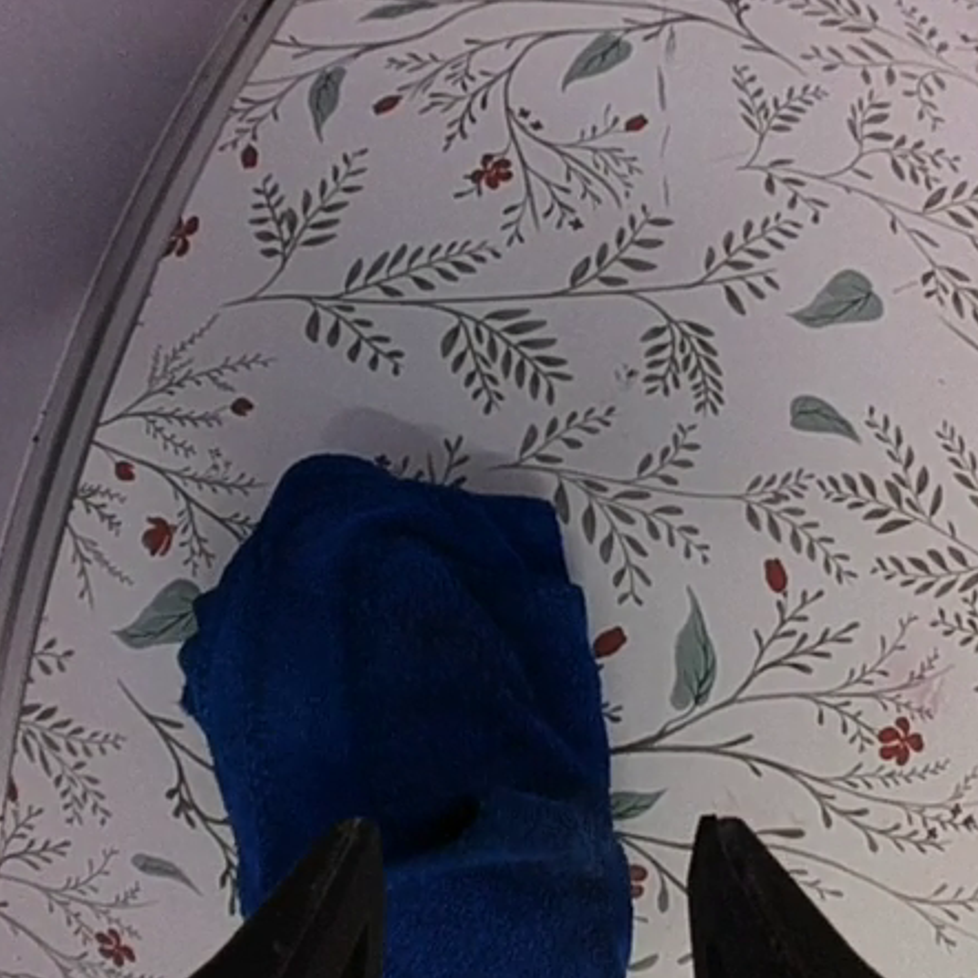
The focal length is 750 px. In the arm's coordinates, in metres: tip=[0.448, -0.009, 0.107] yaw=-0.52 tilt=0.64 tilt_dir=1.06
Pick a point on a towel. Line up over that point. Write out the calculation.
Towel: at (388, 658)
Spot straight below the gripper: (541, 784)
Offset right in the picture: about -0.031 m
Offset up in the picture: about 0.025 m
Picture right, in the arm's axes = (cos(yaw), sin(yaw)) = (cos(-0.52), sin(-0.52)) = (0.868, -0.497)
Picture up, in the arm's axes = (-sin(yaw), cos(yaw)) = (0.497, 0.868)
Move = offset right * picture right + offset up * picture up = -0.031 * (0.868, -0.497) + 0.025 * (0.497, 0.868) = (-0.014, 0.037) m
Target = tip + move = (0.448, -0.009) + (-0.014, 0.037) = (0.434, 0.028) m
Length of the move = sqrt((-0.014)^2 + 0.037^2) = 0.040 m
Lined up already (within 0.02 m)? 0.040 >= 0.02, so no
